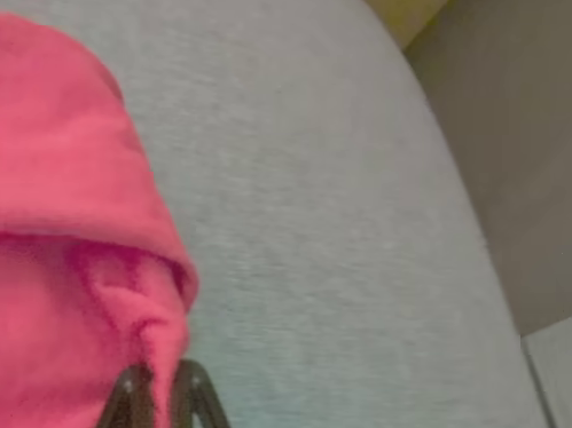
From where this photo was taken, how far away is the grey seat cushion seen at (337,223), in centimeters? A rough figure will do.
Somewhere near 22 cm.
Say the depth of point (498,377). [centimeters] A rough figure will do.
I'd say 22 cm.
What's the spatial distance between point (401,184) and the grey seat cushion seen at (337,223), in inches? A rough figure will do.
I get 2 in.
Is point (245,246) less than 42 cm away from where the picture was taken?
Yes.
